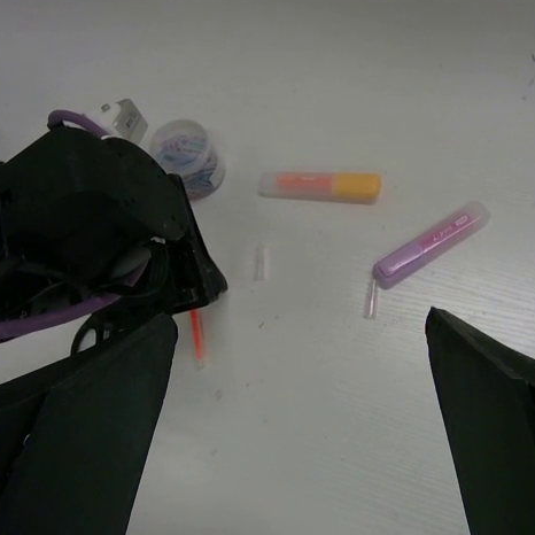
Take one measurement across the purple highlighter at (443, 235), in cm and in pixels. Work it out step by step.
Actual size ≈ 12.2 cm
Edge pixels: (376, 280), (485, 208)
Size in pixels = √((485 - 376)² + (280 - 208)²) = 131 px
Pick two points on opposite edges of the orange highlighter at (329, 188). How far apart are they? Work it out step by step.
Actual size ≈ 11.9 cm
Edge pixels: (260, 188), (380, 188)
Size in pixels = 380 - 260 = 120 px
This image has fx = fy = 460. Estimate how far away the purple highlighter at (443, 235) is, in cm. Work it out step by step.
Depth = focal length × actual size / size in pixels = 460 × 12.2 / 131 = 42.8 cm
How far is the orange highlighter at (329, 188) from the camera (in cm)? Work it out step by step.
Depth = focal length × actual size / size in pixels = 460 × 11.9 / 120 = 45.6 cm
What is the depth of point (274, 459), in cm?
36.6
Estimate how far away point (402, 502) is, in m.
0.344
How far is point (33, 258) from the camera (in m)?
0.196
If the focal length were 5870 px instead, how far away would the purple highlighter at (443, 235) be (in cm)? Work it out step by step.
Depth = focal length × actual size / size in pixels = 5870 × 12.2 / 131 = 546.7 cm
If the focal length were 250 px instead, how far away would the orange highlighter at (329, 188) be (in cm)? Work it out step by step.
Depth = focal length × actual size / size in pixels = 250 × 11.9 / 120 = 24.8 cm
